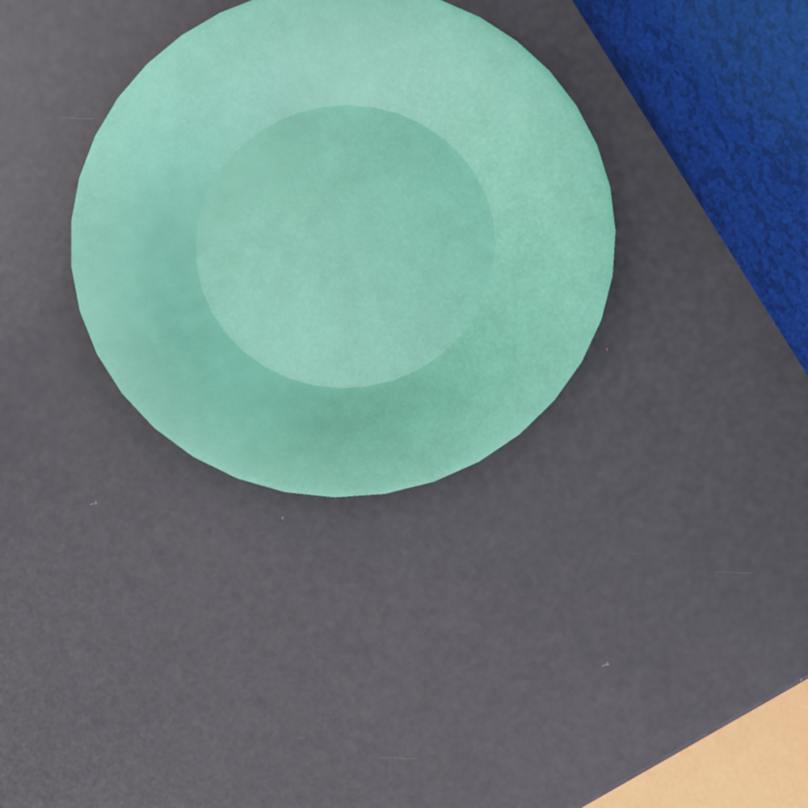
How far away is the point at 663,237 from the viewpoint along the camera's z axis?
18.03 inches

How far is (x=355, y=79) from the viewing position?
46.5 cm

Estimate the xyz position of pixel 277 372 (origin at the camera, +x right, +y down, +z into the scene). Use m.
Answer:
(-0.053, -0.013, 0.440)

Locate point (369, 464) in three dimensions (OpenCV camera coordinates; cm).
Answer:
(-1.4, 2.4, 41.8)

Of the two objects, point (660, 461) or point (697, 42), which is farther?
point (660, 461)

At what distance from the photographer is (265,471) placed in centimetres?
41.4

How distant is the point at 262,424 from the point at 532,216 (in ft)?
0.478

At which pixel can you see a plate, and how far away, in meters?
[342,242], 0.453 meters

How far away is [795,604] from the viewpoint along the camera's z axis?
1.392 ft

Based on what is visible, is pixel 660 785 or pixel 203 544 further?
pixel 660 785

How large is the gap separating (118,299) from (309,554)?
0.433 feet

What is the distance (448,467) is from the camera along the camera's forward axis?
16.27 inches

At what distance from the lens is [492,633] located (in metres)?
0.421

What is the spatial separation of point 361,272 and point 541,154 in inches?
3.66

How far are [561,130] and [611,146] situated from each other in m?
0.032

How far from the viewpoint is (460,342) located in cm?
44.2

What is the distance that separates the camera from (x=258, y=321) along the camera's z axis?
0.445 meters

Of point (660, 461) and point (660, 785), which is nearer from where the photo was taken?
point (660, 461)
